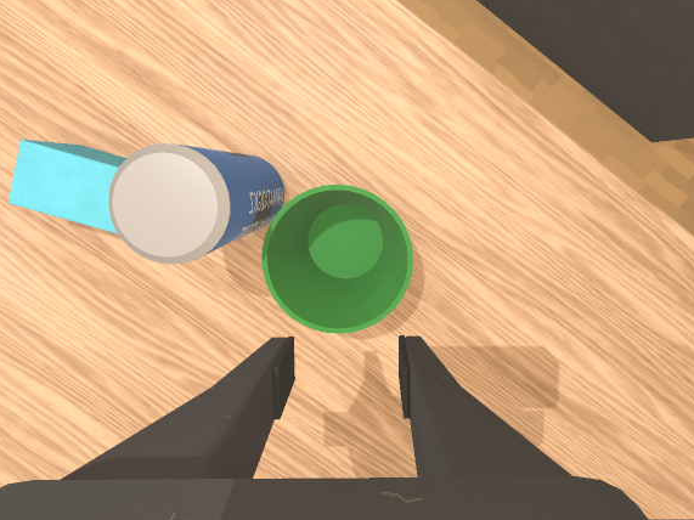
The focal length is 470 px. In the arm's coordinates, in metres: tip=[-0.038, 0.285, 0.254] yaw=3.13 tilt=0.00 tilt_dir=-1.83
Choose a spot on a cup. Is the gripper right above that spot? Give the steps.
Cup: at (337, 259)
Spot straight below the gripper: (361, 262)
Error right in the picture ≈ -0.017 m
Error up in the picture ≈ 0.002 m
Picture right, in the arm's axes = (cos(yaw), sin(yaw)) = (cos(3.13), sin(3.13)) = (-1.000, 0.012)
Picture up, in the arm's axes = (-sin(yaw), cos(yaw)) = (-0.012, -1.000)
Move = error right × picture right + error up × picture up = -0.017 × (-1.000, 0.012) + 0.002 × (-0.012, -1.000) = (0.017, -0.002) m
New position = tip + move = (-0.038, 0.285) + (0.017, -0.002) = (-0.021, 0.283) m
Length of the move = √(0.017² + (-0.002)²) = 0.017 m
Lined up (within 0.02 m)? 0.017 < 0.02, so yes
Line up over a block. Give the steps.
Block: at (65, 181)
Spot straight below the gripper: (361, 262)
Error right in the picture ≈ -0.172 m
Error up in the picture ≈ 0.059 m
Picture right, in the arm's axes = (cos(yaw), sin(yaw)) = (cos(3.13), sin(3.13)) = (-1.000, 0.012)
Picture up, in the arm's axes = (-sin(yaw), cos(yaw)) = (-0.012, -1.000)
Move = error right × picture right + error up × picture up = -0.172 × (-1.000, 0.012) + 0.059 × (-0.012, -1.000) = (0.171, -0.061) m
New position = tip + move = (-0.038, 0.285) + (0.171, -0.061) = (0.133, 0.224) m
Length of the move = √(0.171² + (-0.061)²) = 0.182 m
Lined up to begin with (within 0.02 m)? 0.182 ≥ 0.02, so no
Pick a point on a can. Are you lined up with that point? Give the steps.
Can: at (191, 201)
Spot straight below the gripper: (361, 262)
Error right in the picture ≈ -0.069 m
Error up in the picture ≈ 0.052 m
Picture right, in the arm's axes = (cos(yaw), sin(yaw)) = (cos(3.13), sin(3.13)) = (-1.000, 0.012)
Picture up, in the arm's axes = (-sin(yaw), cos(yaw)) = (-0.012, -1.000)
Move = error right × picture right + error up × picture up = -0.069 × (-1.000, 0.012) + 0.052 × (-0.012, -1.000) = (0.068, -0.053) m
New position = tip + move = (-0.038, 0.285) + (0.068, -0.053) = (0.030, 0.232) m
Length of the move = √(0.068² + (-0.053)²) = 0.086 m
Lined up (within 0.02 m)? 0.086 ≥ 0.02, so no
